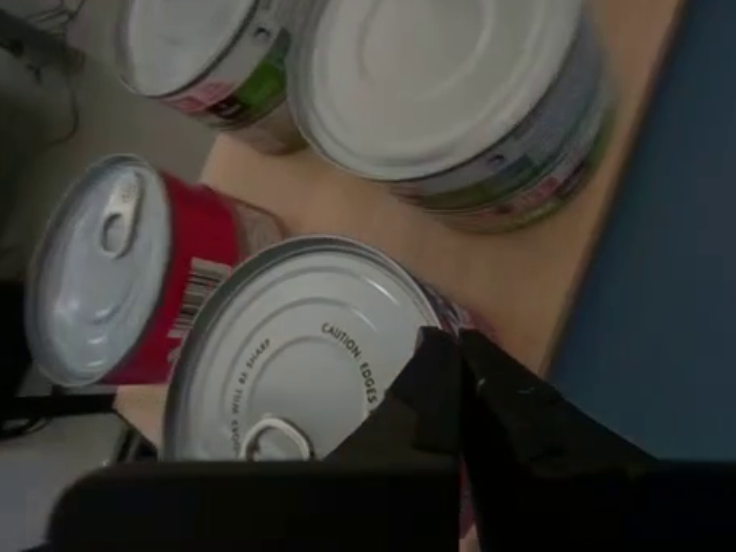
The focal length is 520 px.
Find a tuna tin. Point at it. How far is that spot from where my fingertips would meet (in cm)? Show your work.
Where the fingertips would meet: pixel (465, 357), depth: about 11.0 cm
Tuna tin: pixel (451, 91), depth: about 12.6 cm
Ahead = object depth - fingertip depth = 12.6 - 11.0 = 1.6 cm
Right of the fingertips: about -0.2 cm
Down from the fingertips: about -6.1 cm
Distance = sqrt(ahead^2 + right^2 + down^2) = sqrt(1.6^2 + (-0.2)^2 + (-6.1)^2) = 6.3 cm
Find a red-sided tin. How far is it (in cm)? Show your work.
Pixel: (149, 238)
Edge pixels: (47, 374), (197, 186)
Size in pixels = sqrt((197 - 47)^2 + (374 - 186)^2) = 241 px
Real size: about 8.5 cm
Depth = focal length * real size / size in pixels = 520 * 8.5 / 241 = 18.3 cm
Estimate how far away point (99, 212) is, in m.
0.194
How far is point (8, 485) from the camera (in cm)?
178.4
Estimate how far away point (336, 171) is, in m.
0.223
